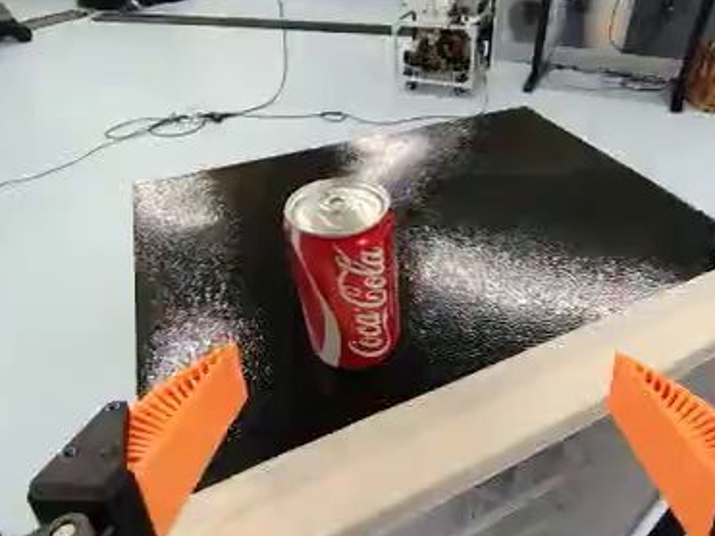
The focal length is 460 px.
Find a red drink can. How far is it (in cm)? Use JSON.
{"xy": [345, 278], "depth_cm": 23.5}
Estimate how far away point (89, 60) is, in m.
3.309
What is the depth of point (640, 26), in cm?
302.2
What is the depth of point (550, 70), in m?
3.344
